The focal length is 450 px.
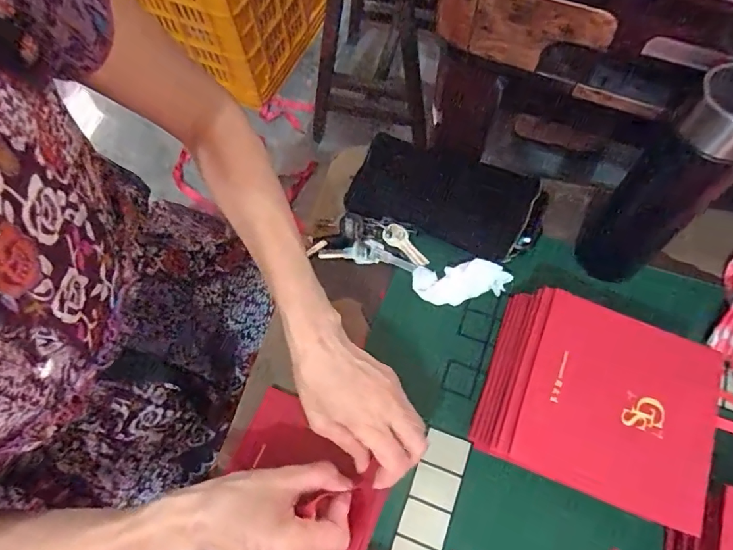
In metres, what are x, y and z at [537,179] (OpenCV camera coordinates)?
(0.182, -0.102, 0.480)

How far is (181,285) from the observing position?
1.637ft

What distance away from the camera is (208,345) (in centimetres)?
51.1

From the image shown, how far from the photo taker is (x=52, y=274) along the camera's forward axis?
273 millimetres

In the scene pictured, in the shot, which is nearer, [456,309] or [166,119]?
[166,119]

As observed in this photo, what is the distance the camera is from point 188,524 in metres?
0.322

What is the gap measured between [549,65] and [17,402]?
46.1cm

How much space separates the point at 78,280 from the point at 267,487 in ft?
0.644

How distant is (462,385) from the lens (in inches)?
17.02

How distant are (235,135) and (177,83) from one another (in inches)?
2.34

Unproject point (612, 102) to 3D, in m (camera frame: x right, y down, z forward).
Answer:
(0.203, -0.142, 0.373)

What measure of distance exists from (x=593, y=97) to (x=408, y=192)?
10.23 inches

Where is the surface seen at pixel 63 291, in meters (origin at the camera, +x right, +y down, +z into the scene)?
(-0.192, 0.011, 0.285)

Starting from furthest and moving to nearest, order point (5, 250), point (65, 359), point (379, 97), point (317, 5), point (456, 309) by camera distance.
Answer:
point (317, 5) > point (379, 97) > point (456, 309) > point (65, 359) > point (5, 250)

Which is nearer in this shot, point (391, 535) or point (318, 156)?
point (391, 535)

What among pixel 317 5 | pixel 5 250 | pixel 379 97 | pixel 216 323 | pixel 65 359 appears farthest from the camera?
pixel 317 5

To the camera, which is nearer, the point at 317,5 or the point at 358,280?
the point at 358,280

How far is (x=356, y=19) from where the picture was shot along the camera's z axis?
1186 mm

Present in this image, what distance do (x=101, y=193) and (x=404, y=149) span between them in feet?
1.143

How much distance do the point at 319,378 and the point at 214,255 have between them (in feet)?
0.885

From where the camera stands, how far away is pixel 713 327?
433mm

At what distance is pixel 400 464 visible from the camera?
34.1 centimetres

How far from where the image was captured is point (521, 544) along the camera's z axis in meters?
0.377
